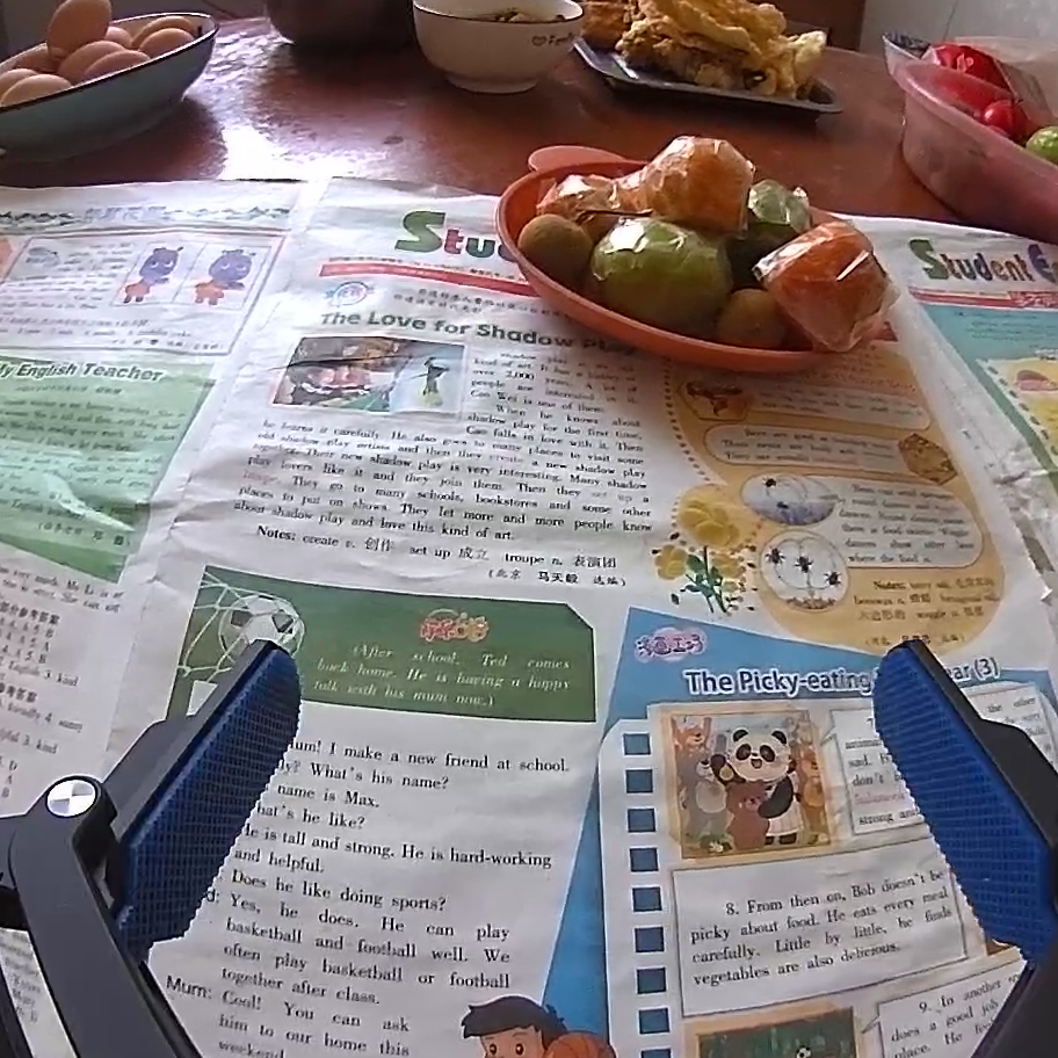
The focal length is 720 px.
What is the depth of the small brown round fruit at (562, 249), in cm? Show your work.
Physical size ≈ 2.7 cm
Edge pixels: (526, 225), (589, 267)
Apparent size = √((589 − 526)² + (267 − 225)²) = 76 px
Distance = focal length × physical size ÷ apparent size = 720 × 2.7 ÷ 76 = 25.6 cm
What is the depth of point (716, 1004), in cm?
11.9
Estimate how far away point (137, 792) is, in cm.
6.6
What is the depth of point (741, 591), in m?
0.20
